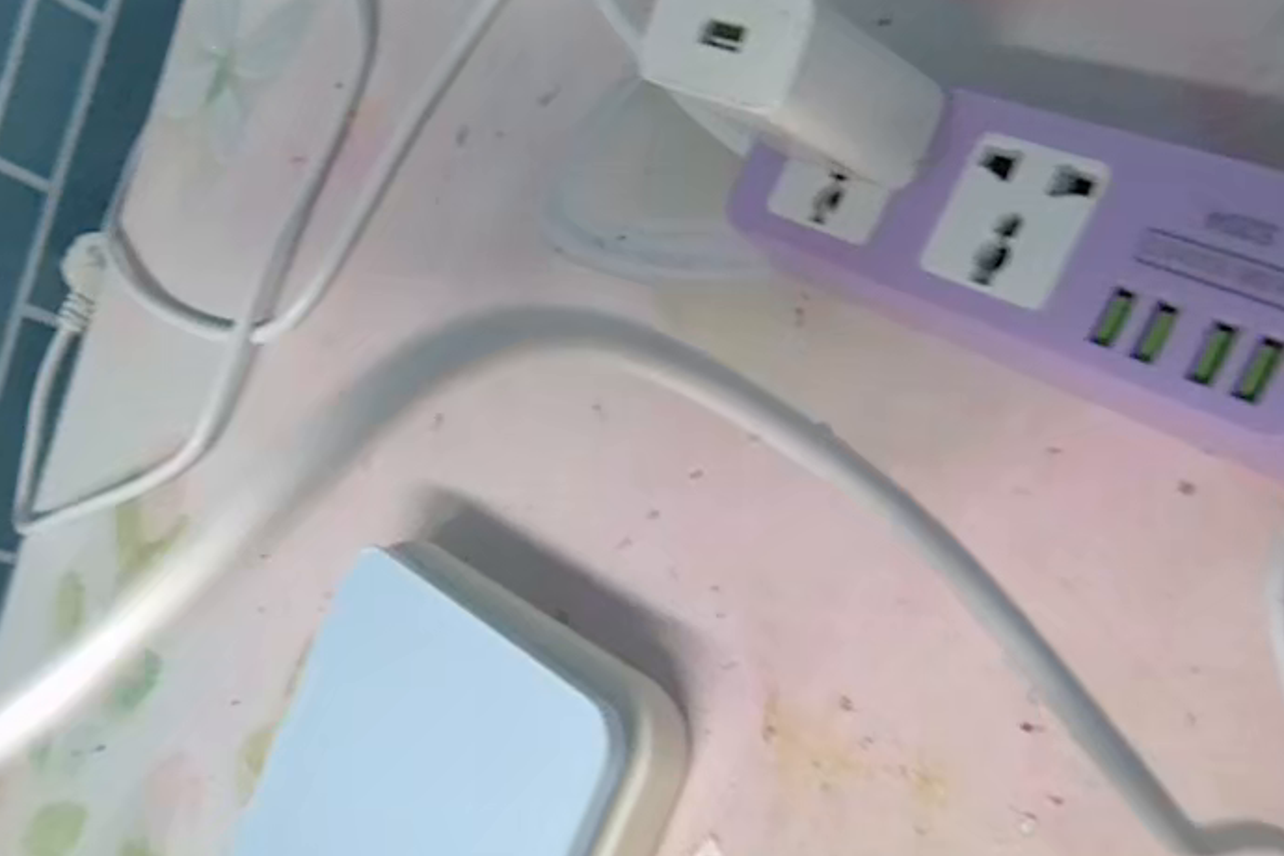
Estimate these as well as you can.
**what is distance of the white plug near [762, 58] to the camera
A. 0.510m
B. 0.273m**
B.

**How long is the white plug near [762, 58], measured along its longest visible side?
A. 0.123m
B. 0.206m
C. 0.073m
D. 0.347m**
C.

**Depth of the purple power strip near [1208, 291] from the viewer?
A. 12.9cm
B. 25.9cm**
B.

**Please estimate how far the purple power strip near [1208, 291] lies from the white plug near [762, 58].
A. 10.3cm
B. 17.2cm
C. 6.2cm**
A.

